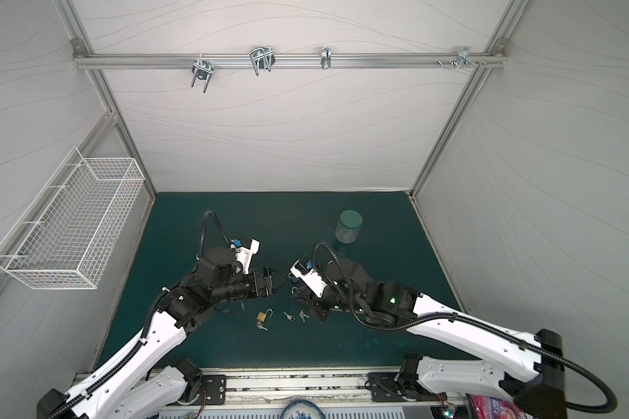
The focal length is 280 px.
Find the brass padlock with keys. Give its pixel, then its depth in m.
(261, 317), 0.875 m
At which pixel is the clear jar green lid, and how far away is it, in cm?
(346, 230), 102.7 cm
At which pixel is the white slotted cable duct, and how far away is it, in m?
(240, 417), 0.714 m
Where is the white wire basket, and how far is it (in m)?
(68, 235), 0.698 m
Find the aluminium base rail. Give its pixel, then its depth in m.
(257, 387), 0.767 m
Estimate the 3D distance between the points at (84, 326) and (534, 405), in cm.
104.5
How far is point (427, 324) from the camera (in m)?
0.476
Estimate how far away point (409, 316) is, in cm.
48.9
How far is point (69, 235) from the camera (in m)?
0.698
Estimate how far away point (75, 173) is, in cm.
74.1
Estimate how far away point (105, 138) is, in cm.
87.6
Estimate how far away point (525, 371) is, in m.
0.416
